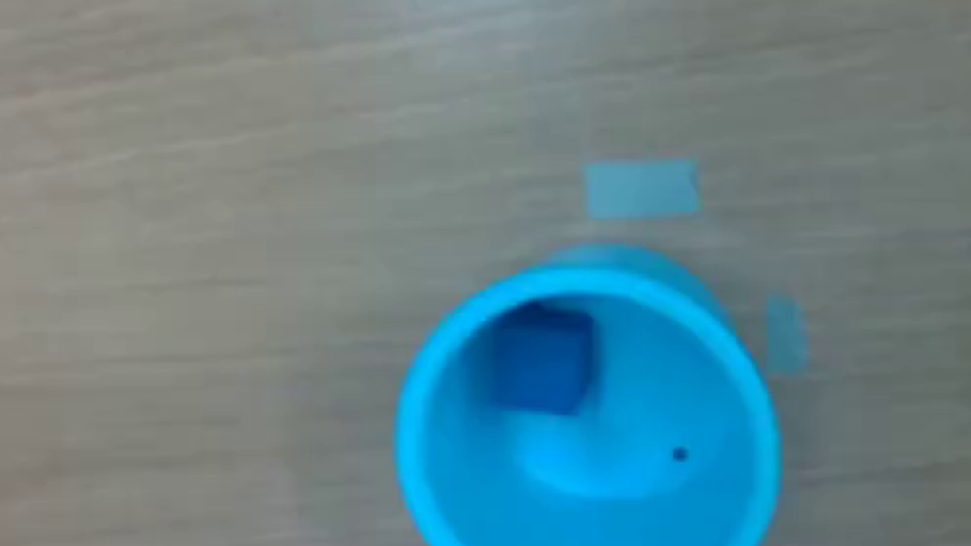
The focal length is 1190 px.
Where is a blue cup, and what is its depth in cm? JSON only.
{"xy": [607, 515], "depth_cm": 36.8}
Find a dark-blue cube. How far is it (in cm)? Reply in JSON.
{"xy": [543, 345], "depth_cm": 34.7}
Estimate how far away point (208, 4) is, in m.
0.362
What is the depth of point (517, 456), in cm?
37.6
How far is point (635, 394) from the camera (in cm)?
37.2
